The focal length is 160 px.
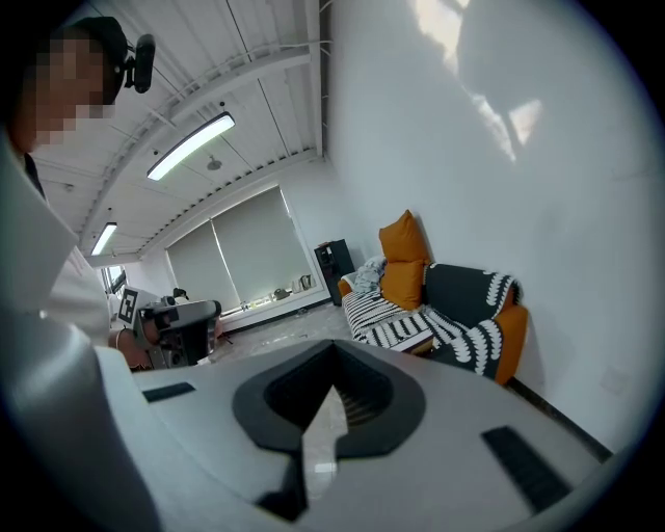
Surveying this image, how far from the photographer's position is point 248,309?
2.86 m

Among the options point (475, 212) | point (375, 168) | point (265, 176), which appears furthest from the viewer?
point (265, 176)

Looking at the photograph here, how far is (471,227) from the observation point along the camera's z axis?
0.56 m

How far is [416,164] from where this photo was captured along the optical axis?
2.440ft

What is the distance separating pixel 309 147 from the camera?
251.5 cm

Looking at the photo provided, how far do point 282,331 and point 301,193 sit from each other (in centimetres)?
242.4

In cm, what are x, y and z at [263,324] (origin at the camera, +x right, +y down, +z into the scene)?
(-137.5, 123.5, 281.4)

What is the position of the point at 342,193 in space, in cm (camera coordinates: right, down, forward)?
(17.1, -124.3, 268.2)

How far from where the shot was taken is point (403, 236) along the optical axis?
1000mm

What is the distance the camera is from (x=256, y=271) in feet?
9.58

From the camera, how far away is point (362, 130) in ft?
3.62

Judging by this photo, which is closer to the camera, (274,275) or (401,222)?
(401,222)

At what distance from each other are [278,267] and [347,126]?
99.21 inches

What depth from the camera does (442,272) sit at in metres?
0.81

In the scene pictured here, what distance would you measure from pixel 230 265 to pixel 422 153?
3494 mm

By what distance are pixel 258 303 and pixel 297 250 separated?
1344 millimetres

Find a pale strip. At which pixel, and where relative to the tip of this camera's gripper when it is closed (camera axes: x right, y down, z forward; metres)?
[413,340], offset (0.255, 0.189, 0.316)

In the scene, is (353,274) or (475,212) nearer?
(475,212)
